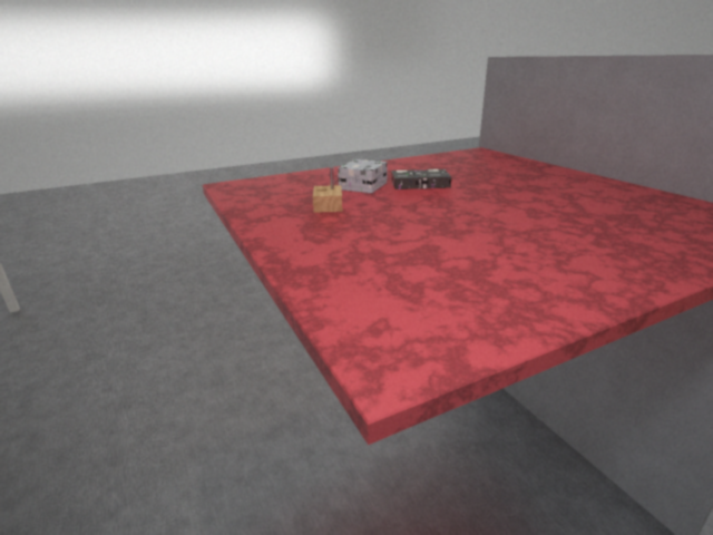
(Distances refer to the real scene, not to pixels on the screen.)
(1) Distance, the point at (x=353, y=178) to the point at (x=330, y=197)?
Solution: about 160 millimetres
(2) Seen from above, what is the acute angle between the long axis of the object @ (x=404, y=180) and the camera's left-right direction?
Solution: about 2 deg
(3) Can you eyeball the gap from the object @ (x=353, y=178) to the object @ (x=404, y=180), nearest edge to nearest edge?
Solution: about 14 millimetres
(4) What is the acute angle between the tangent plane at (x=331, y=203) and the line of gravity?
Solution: about 0 deg
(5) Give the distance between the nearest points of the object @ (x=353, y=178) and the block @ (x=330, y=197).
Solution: about 78 millimetres
